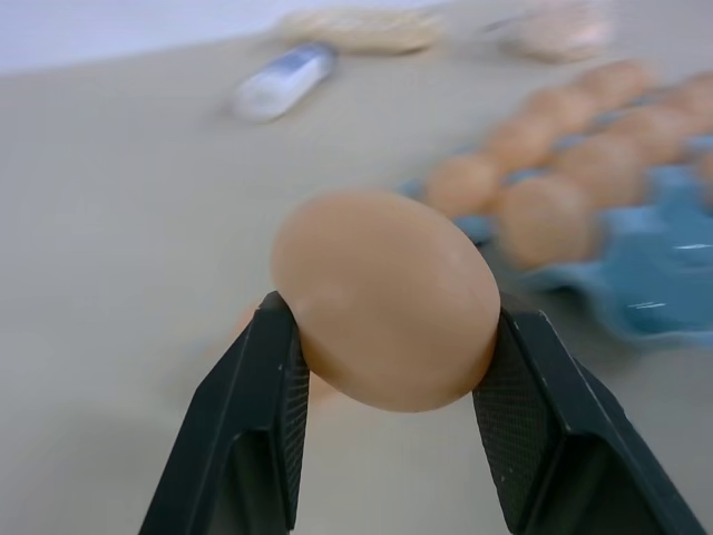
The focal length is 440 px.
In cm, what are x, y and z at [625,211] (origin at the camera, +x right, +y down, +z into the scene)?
(12.0, -2.5, 19.1)

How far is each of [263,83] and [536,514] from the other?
1.240 ft

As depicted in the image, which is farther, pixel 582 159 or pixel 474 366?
pixel 582 159

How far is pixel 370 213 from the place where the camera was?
85 mm

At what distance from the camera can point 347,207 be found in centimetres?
8.7

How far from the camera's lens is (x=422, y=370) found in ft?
0.246

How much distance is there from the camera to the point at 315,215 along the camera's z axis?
0.287 feet

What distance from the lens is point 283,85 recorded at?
372 mm

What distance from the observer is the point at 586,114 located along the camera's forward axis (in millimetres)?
239

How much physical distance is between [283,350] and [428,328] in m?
0.025

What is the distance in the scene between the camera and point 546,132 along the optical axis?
0.224 m

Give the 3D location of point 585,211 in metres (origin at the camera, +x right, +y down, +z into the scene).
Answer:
(0.102, -0.025, 0.192)

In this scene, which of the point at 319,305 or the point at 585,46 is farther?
the point at 585,46

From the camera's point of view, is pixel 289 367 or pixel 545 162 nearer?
pixel 289 367

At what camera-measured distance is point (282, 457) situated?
64 millimetres

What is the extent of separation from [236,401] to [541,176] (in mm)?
184

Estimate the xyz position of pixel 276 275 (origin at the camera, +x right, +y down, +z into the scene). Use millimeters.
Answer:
(-15, 2, 87)

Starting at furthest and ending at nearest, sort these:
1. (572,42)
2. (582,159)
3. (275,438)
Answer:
1. (572,42)
2. (582,159)
3. (275,438)

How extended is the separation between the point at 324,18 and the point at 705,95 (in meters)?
0.408

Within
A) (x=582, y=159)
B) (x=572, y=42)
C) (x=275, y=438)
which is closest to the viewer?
(x=275, y=438)

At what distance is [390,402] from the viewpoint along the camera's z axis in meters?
0.077

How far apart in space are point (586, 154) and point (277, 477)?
0.639 ft

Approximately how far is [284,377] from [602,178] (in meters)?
0.183
